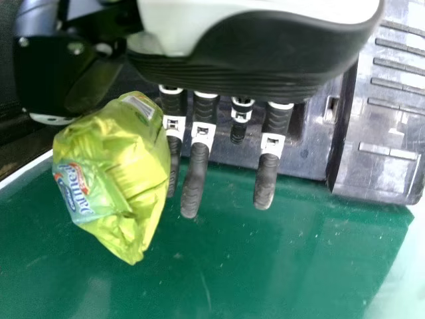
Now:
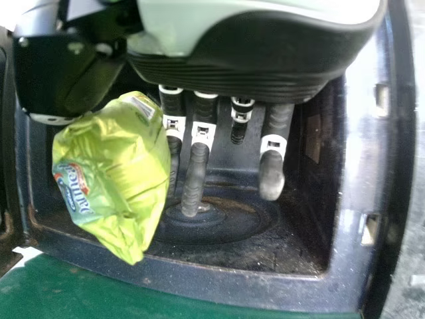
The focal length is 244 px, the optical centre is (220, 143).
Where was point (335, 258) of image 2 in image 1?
[306, 129]
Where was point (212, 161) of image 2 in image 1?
hidden
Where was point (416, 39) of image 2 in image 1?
out of view
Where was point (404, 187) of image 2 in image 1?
[353, 74]
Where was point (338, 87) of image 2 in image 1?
hidden
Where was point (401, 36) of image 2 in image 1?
out of view
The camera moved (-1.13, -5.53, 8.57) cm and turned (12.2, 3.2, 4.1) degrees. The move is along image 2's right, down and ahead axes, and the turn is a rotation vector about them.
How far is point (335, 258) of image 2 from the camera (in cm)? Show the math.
Match in image 1: (306, 129)
Lens distortion: too large to triangulate
Depth ≈ 15.9 cm
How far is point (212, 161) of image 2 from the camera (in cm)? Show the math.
Match in image 1: hidden, so can't triangulate
Depth ≈ 51.2 cm
